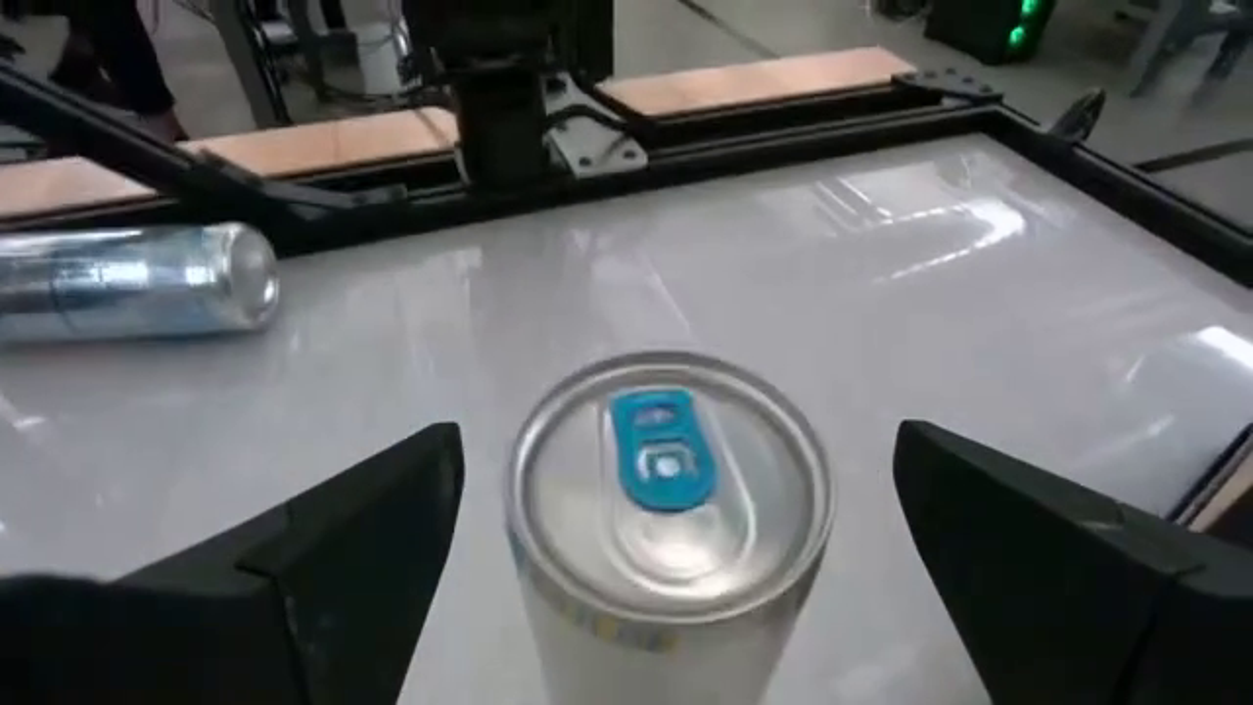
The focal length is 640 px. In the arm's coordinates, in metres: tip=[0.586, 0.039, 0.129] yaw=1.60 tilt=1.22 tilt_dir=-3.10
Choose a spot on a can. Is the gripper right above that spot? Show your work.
Can: at (672, 486)
Where the gripper would land: (683, 459)
Error right in the image ≈ -0.002 m
Error up in the image ≈ -0.010 m
Image right, in the arm's axes = (cos(yaw), sin(yaw)) = (cos(1.60), sin(1.60)) = (-0.029, 1.000)
Image up, in the arm's axes = (-sin(yaw), cos(yaw)) = (-1.000, -0.029)
Move = error right × image right + error up × image up = -0.002 × (-0.029, 1.000) + (-0.010) × (-1.000, -0.029) = (0.010, -0.002) m
New position = tip + move = (0.586, 0.039) + (0.010, -0.002) = (0.596, 0.037) m
Length of the move = √(0.010² + (-0.002)²) = 0.010 m
Lined up (within 0.02 m)? 0.010 < 0.02, so yes
